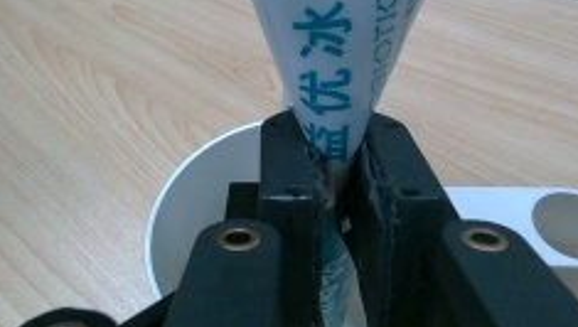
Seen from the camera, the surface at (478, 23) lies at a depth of 34.4 cm.
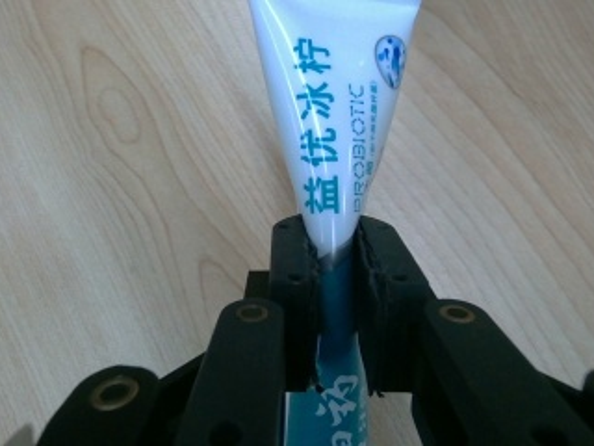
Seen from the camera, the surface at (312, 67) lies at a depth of 8.1 cm.
